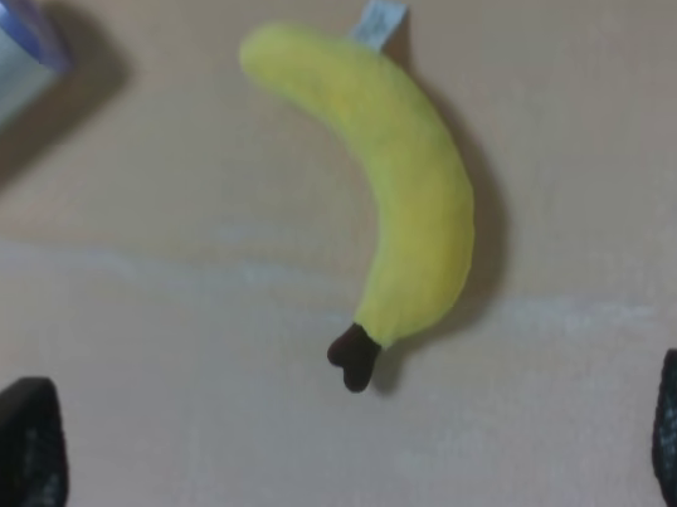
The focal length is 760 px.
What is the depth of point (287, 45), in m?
0.363
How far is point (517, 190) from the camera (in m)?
0.378
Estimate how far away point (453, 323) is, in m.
0.378
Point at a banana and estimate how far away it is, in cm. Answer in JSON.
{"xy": [390, 188], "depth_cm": 34.4}
